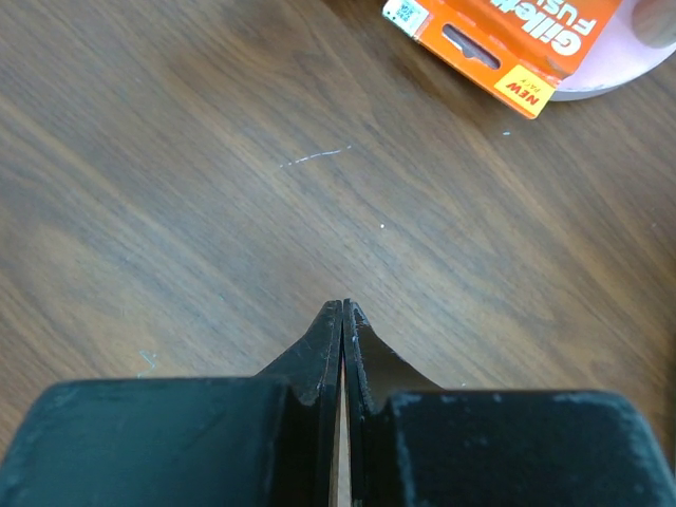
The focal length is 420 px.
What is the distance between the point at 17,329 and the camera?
0.246 metres

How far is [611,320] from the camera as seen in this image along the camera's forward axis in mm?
267

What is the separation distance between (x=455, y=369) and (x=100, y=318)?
221 millimetres

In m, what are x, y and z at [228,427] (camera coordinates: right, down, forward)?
(-0.009, 0.013, 0.032)

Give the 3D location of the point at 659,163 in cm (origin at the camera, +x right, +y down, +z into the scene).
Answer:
(20.4, -6.3, 26.7)

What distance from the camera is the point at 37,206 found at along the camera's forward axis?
245mm

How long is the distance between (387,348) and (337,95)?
0.651ft

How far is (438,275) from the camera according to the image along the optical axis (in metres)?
0.260

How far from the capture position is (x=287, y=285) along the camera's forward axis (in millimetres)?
255

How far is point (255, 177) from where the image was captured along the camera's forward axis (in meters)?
0.253

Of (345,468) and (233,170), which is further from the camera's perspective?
(233,170)

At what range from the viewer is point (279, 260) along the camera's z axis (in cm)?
25.5

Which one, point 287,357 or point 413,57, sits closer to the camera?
point 287,357

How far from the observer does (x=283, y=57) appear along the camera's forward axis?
252 millimetres

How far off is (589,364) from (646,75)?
19.1cm

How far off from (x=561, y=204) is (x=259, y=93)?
0.202 m

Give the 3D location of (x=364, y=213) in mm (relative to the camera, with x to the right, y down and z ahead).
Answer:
(11, -29, 257)

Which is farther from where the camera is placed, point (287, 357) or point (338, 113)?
point (338, 113)

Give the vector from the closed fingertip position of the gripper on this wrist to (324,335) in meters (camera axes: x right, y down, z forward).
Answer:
(-0.004, 0.002, -0.041)

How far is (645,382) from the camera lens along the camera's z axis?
0.269m

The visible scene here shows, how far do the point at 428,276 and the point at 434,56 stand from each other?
5.40 inches

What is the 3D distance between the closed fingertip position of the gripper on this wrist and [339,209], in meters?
0.117

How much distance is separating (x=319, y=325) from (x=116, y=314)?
188mm

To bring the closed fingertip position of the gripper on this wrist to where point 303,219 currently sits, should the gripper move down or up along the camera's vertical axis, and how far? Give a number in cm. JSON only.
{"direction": "up", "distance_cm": 4.3}

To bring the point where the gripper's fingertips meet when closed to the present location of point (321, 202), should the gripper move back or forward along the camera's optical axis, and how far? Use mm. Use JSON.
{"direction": "forward", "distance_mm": 106}
